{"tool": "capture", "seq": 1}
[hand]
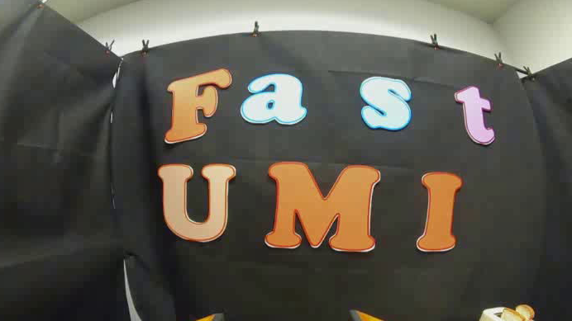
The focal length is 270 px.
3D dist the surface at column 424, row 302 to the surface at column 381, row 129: 72.8cm
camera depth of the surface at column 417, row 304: 72.9cm
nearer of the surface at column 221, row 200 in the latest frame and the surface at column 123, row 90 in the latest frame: the surface at column 221, row 200 in the latest frame
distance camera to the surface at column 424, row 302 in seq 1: 72.6cm
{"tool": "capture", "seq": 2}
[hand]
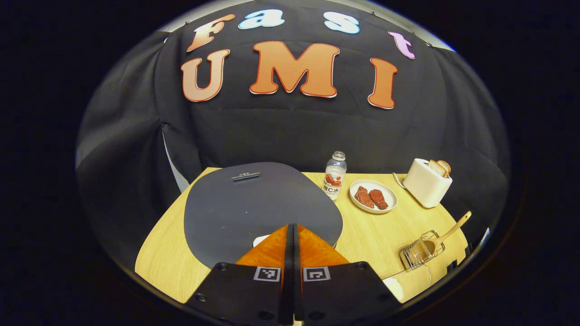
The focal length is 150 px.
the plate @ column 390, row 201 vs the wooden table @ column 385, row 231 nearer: the wooden table
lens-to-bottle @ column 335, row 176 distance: 41.1cm
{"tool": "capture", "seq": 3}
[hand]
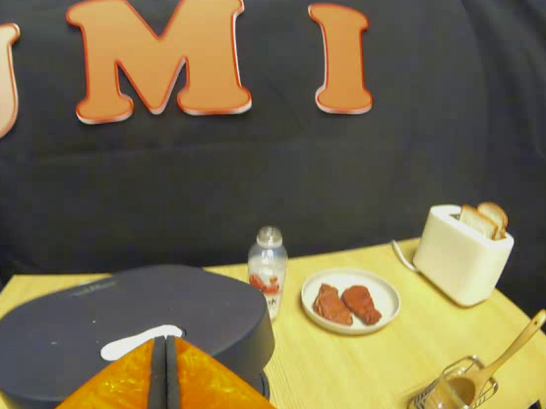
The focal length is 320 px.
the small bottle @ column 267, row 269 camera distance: 47.8cm
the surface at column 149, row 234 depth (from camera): 68.2cm
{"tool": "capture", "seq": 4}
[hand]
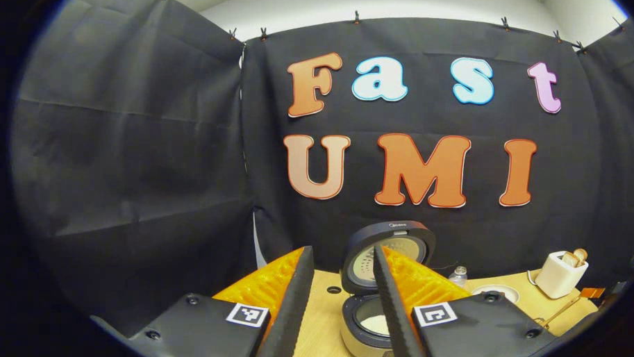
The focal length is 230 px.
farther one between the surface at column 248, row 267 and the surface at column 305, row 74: the surface at column 248, row 267
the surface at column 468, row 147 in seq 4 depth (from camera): 69.2cm
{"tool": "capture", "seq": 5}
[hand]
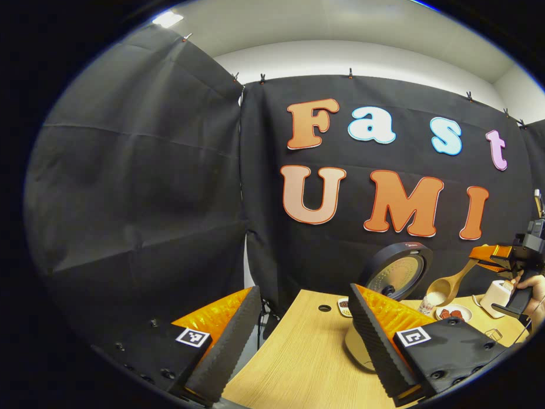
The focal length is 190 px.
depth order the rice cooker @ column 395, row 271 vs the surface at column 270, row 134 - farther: the surface at column 270, row 134
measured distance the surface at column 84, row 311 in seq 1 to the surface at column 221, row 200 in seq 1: 72.0cm
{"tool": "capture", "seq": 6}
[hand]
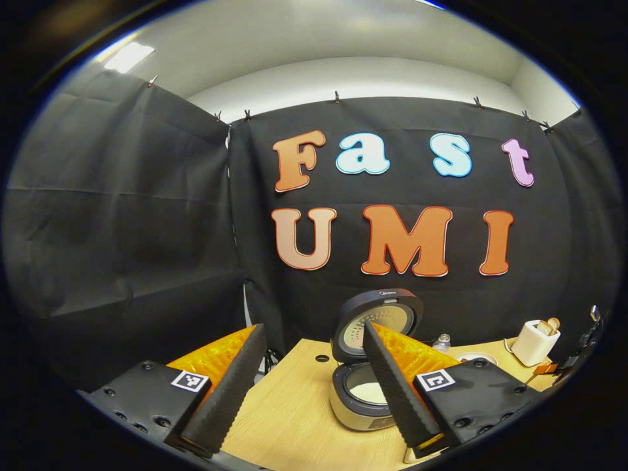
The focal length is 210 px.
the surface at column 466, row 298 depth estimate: 68.2cm
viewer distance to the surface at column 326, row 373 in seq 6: 60.7cm
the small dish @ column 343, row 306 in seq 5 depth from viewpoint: 67.0cm
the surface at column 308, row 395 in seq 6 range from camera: 46.7cm
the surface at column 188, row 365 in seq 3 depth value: 11.3cm
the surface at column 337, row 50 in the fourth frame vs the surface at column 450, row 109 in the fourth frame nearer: the surface at column 450, row 109 in the fourth frame
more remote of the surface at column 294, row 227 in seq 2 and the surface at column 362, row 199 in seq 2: the surface at column 362, row 199 in seq 2
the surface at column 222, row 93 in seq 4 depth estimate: 94.8cm
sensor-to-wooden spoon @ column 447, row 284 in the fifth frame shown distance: 24.2cm
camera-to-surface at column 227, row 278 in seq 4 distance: 93.9cm
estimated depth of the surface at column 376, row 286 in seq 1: 76.2cm
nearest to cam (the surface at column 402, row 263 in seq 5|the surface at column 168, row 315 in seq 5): the surface at column 402, row 263 in seq 5
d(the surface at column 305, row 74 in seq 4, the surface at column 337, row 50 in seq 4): 20.4cm
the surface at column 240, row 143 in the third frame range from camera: 65.7cm
